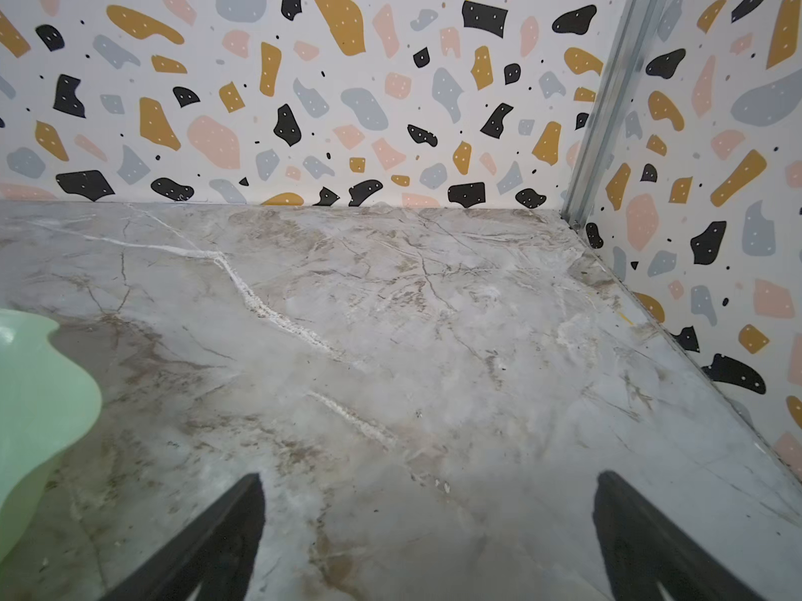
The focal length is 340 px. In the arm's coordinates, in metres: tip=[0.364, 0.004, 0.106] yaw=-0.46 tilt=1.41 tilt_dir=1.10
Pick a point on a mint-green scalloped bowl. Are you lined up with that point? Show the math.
Mint-green scalloped bowl: pixel (52, 395)
Going straight down, the gripper lands at: (413, 598)
Offset right in the image: about -0.159 m
Offset up in the image: about 0.048 m
Image right, in the arm's axes = (cos(yaw), sin(yaw)) = (cos(-0.46), sin(-0.46)) = (0.896, -0.444)
Image up, in the arm's axes = (-sin(yaw), cos(yaw)) = (0.444, 0.896)
Move = offset right * image right + offset up * image up = -0.159 * (0.896, -0.444) + 0.048 * (0.444, 0.896) = (-0.121, 0.114) m
Goal = tip + move = (0.364, 0.004) + (-0.121, 0.114) = (0.243, 0.118) m
Distance to move = sqrt((-0.121)^2 + 0.114^2) = 0.166 m
Lined up (within 0.02 m)? 0.166 >= 0.02, so no
